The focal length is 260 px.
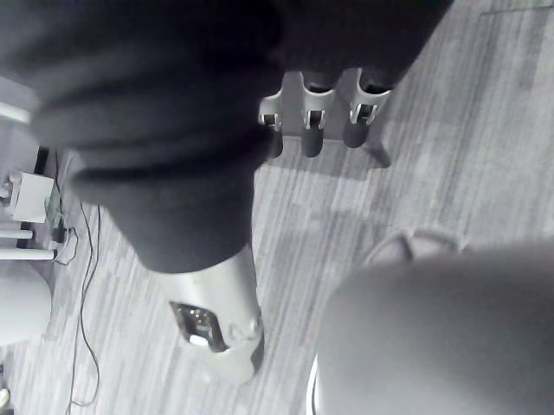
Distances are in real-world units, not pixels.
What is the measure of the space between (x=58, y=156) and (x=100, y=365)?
1.220 meters

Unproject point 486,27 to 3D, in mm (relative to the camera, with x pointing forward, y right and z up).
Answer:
(525, 443, 392)

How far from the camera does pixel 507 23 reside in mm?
506

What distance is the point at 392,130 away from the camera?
1.940 ft

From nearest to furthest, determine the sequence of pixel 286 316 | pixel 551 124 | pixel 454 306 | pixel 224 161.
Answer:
pixel 224 161
pixel 454 306
pixel 551 124
pixel 286 316

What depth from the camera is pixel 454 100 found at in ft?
1.764

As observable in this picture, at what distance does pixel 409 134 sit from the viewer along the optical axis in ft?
1.879

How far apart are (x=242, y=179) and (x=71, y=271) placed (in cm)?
154.9

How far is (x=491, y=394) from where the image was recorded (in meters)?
0.073

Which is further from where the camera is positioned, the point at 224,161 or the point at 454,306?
the point at 454,306

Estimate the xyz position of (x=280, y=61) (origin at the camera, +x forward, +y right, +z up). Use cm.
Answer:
(6.1, 0.2, 3.6)

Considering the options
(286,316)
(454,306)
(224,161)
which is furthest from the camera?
(286,316)

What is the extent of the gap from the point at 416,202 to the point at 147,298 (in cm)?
91.6

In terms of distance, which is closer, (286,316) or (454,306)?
(454,306)

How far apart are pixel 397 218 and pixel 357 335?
0.517 metres

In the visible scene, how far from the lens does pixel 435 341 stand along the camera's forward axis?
0.088m

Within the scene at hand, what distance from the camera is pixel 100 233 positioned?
116.8cm

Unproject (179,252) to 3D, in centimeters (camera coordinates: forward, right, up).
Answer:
(6.0, -2.1, -0.8)

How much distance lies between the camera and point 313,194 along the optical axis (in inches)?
26.14

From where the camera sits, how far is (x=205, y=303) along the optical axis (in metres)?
0.070

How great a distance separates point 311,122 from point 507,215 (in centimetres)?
51.1

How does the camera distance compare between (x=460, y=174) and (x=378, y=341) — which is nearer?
(x=378, y=341)

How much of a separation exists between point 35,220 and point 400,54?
202.8cm
